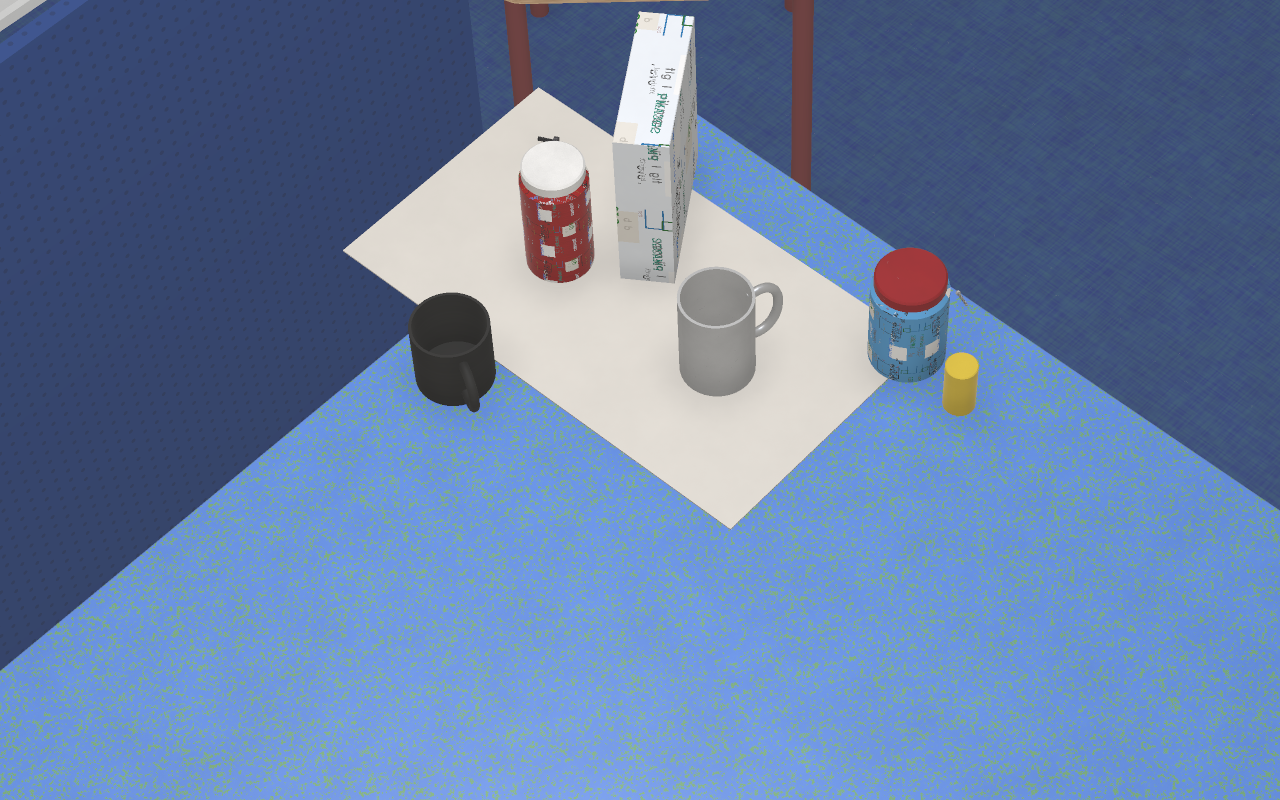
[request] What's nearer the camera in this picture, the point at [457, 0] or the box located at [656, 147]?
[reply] the box located at [656, 147]
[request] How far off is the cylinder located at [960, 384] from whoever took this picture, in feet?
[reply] The depth is 9.9 feet.
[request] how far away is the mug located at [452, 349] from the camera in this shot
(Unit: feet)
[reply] Around 10.3 feet.
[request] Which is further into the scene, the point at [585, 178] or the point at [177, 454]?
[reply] The more distant is the point at [177, 454].
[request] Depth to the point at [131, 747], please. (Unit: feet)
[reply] I'd say 9.5 feet.
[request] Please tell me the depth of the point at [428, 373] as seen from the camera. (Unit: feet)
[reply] Close to 10.1 feet.
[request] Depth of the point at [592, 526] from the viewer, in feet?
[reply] Its depth is about 9.9 feet.
